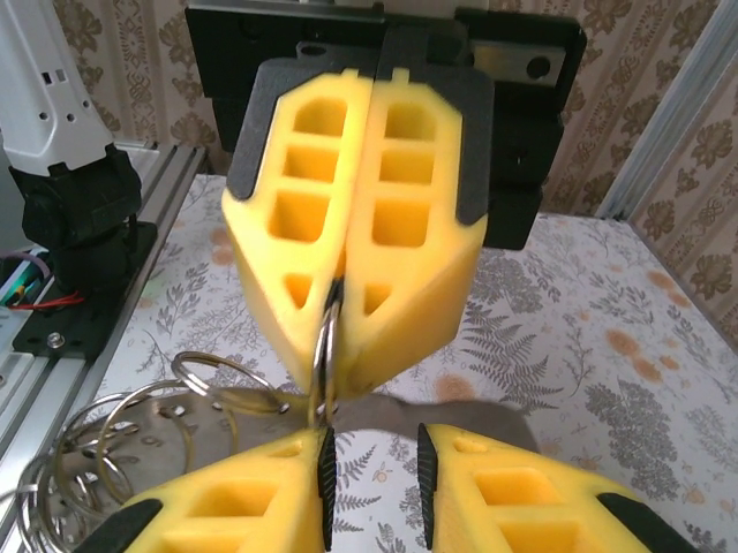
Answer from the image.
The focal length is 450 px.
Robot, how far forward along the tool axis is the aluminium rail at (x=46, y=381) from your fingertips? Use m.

Around 0.238 m to go.

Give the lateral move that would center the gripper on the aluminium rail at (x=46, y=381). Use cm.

It's 27.6 cm to the left.

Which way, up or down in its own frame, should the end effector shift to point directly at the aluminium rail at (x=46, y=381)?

Move down.

